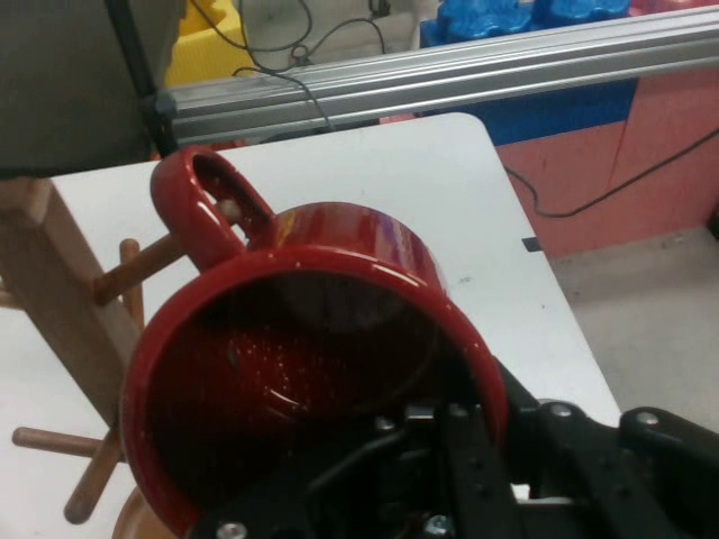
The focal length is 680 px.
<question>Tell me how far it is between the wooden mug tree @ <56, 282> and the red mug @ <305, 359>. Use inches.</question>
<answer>3.4 inches.</answer>
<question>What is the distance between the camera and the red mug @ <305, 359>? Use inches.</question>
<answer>8.4 inches.</answer>
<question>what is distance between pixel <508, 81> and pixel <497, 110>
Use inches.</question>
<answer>4.2 inches.</answer>
